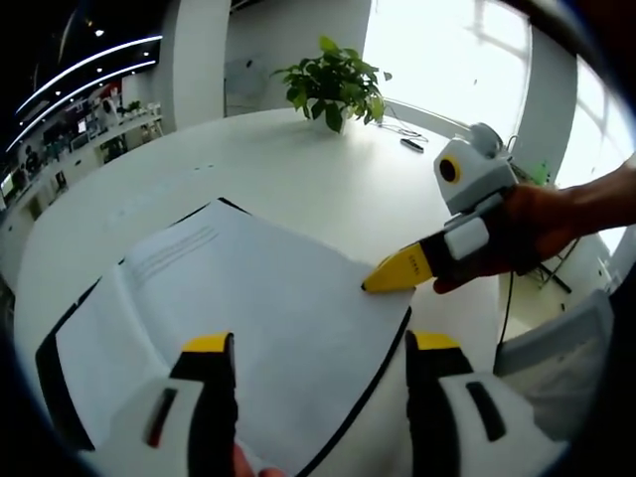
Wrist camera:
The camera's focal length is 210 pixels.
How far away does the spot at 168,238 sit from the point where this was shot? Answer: 8.8 inches
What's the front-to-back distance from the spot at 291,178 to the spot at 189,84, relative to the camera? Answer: 47.6 inches
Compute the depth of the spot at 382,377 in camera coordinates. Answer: 5.8 inches
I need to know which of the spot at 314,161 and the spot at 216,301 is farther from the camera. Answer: The spot at 314,161
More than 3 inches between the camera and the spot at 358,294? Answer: Yes
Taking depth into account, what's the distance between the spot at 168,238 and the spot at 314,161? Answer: 13.7 inches
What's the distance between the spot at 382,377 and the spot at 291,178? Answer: 13.9 inches
